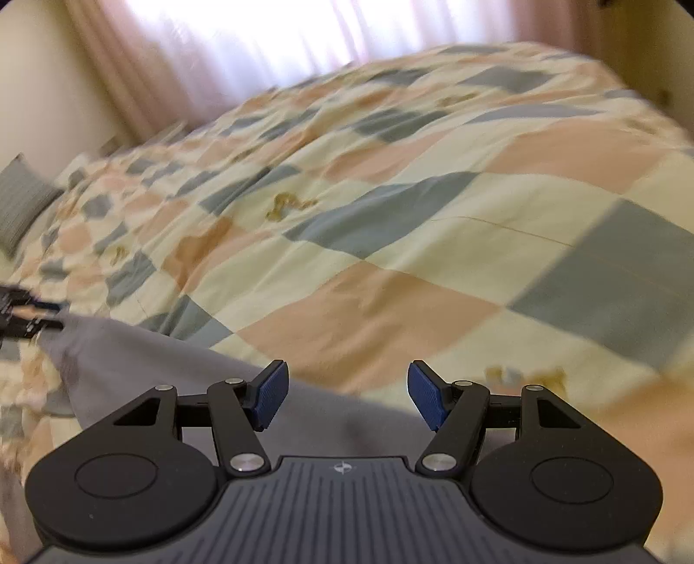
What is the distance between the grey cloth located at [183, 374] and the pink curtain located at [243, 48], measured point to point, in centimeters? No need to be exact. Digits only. 167
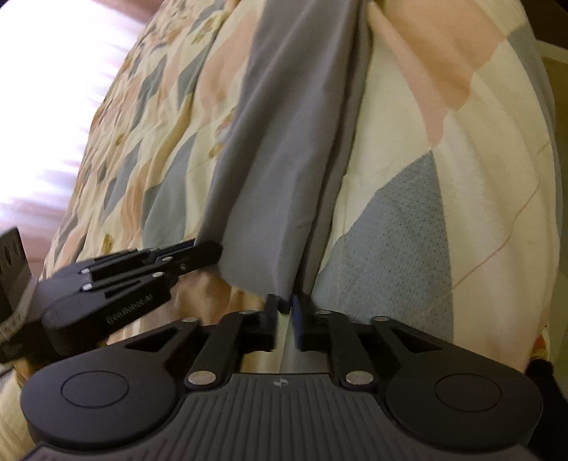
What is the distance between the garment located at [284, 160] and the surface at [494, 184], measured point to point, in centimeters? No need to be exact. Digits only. 13
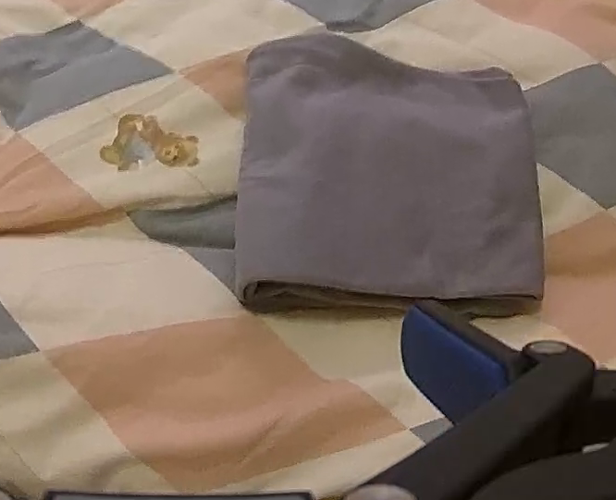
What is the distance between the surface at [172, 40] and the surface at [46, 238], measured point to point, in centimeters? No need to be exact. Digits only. 21
